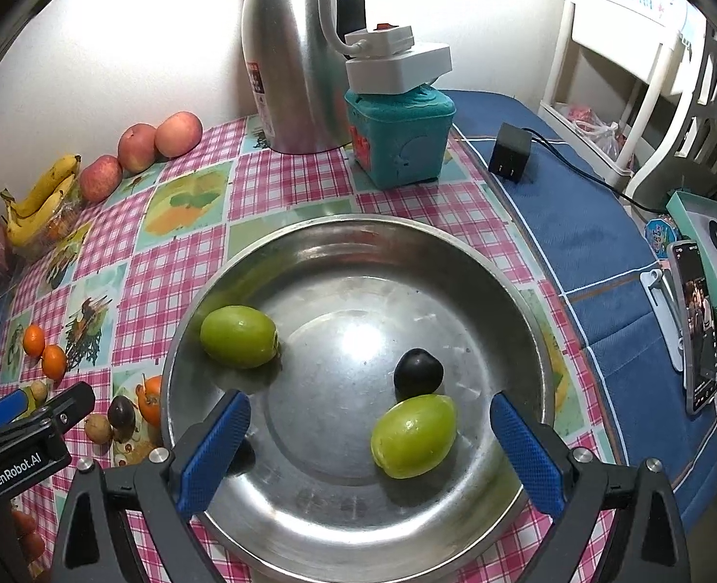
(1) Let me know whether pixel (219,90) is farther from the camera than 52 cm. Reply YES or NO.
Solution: NO
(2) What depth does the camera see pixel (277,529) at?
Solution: Its depth is about 12.6 cm.
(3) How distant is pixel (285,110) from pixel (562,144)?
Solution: approx 38.2 cm
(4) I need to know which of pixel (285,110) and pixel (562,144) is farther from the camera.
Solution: Probably pixel (562,144).
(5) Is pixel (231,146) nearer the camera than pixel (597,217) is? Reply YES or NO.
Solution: NO
